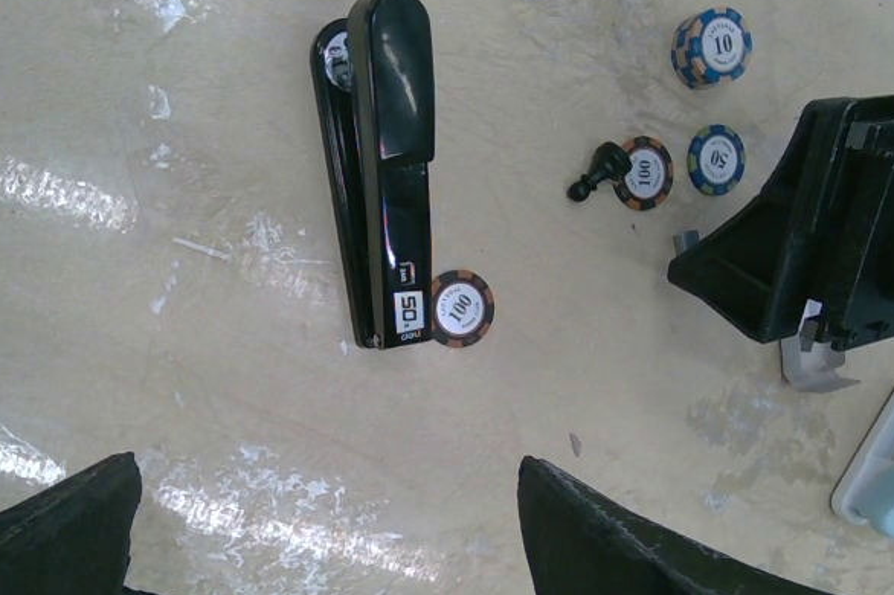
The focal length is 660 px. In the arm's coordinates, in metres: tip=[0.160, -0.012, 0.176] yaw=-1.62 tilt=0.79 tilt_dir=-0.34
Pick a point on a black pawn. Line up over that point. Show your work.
Black pawn: pixel (612, 164)
Where the gripper would land: (242, 380)
Offset right in the image ≈ 0.190 m
Offset up in the image ≈ 0.109 m
Image right, in the arm's axes = (cos(yaw), sin(yaw)) = (cos(-1.62), sin(-1.62)) = (-0.049, -0.999)
Image up, in the arm's axes = (-sin(yaw), cos(yaw)) = (0.999, -0.049)
Move = offset right · image right + offset up · image up = 0.190 · (-0.049, -0.999) + 0.109 · (0.999, -0.049) = (0.100, -0.195) m
Target = tip + move = (0.160, -0.012) + (0.100, -0.195) = (0.260, -0.207) m
Length of the move = √(0.100² + (-0.195)²) = 0.219 m
Already lined up (within 0.02 m)? 0.219 ≥ 0.02, so no
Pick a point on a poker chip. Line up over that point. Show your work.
Poker chip: pixel (459, 290)
Where the gripper would land: (242, 380)
Offset right in the image ≈ 0.110 m
Offset up in the image ≈ 0.043 m
Image right, in the arm's axes = (cos(yaw), sin(yaw)) = (cos(-1.62), sin(-1.62)) = (-0.049, -0.999)
Image up, in the arm's axes = (-sin(yaw), cos(yaw)) = (0.999, -0.049)
Move = offset right · image right + offset up · image up = 0.110 · (-0.049, -0.999) + 0.043 · (0.999, -0.049) = (0.038, -0.112) m
Target = tip + move = (0.160, -0.012) + (0.038, -0.112) = (0.198, -0.124) m
Length of the move = √(0.038² + (-0.112)²) = 0.118 m
Already lined up (within 0.02 m)? 0.118 ≥ 0.02, so no
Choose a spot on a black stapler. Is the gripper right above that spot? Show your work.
Black stapler: pixel (374, 64)
Where the gripper would land: (242, 380)
Offset right in the image ≈ 0.042 m
Offset up in the image ≈ 0.126 m
Image right, in the arm's axes = (cos(yaw), sin(yaw)) = (cos(-1.62), sin(-1.62)) = (-0.049, -0.999)
Image up, in the arm's axes = (-sin(yaw), cos(yaw)) = (0.999, -0.049)
Move = offset right · image right + offset up · image up = 0.042 · (-0.049, -0.999) + 0.126 · (0.999, -0.049) = (0.124, -0.048) m
Target = tip + move = (0.160, -0.012) + (0.124, -0.048) = (0.284, -0.060) m
Length of the move = √(0.124² + (-0.048)²) = 0.133 m
Lined up (within 0.02 m)? 0.133 ≥ 0.02, so no
